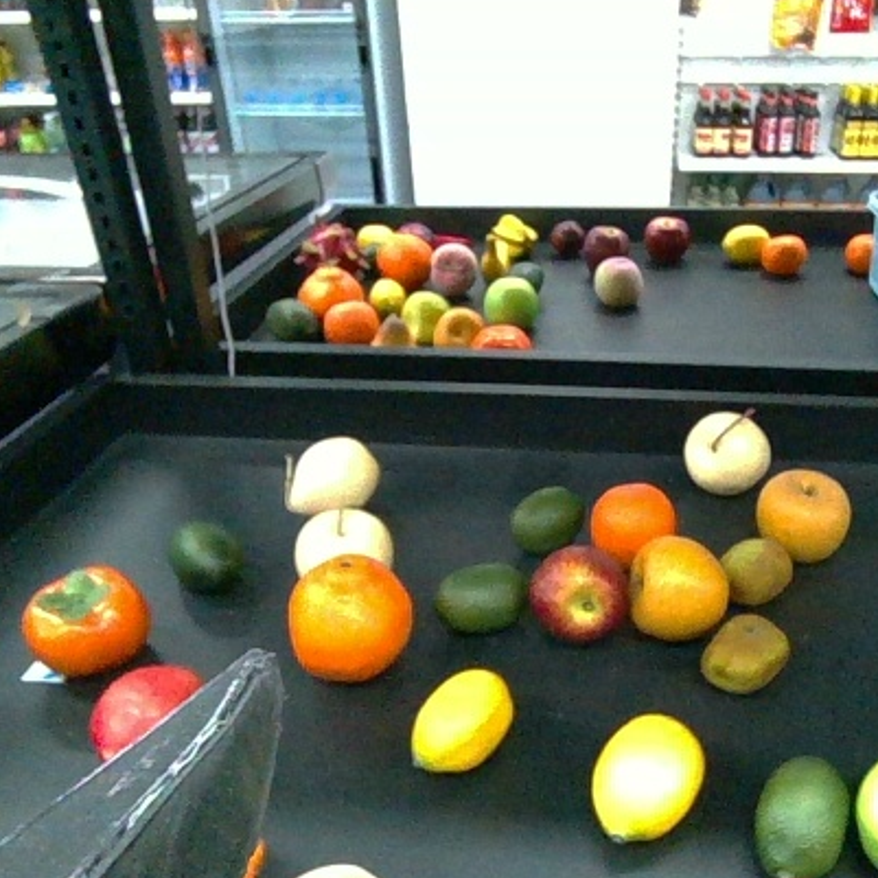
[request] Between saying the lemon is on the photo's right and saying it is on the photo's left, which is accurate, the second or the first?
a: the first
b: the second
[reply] a
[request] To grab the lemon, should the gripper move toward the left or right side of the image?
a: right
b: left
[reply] a
